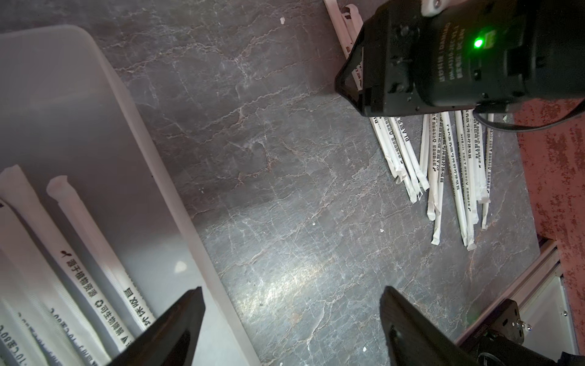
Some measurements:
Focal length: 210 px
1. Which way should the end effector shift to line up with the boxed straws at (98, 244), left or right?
left
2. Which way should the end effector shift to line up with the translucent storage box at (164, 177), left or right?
left
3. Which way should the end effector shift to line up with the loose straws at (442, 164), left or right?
right
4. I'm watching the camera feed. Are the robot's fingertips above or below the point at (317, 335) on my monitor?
above
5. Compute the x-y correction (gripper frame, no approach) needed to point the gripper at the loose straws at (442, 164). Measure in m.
0.224 to the right, then 0.027 down
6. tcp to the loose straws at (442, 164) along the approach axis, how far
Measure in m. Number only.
0.216
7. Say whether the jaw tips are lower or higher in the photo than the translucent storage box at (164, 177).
lower
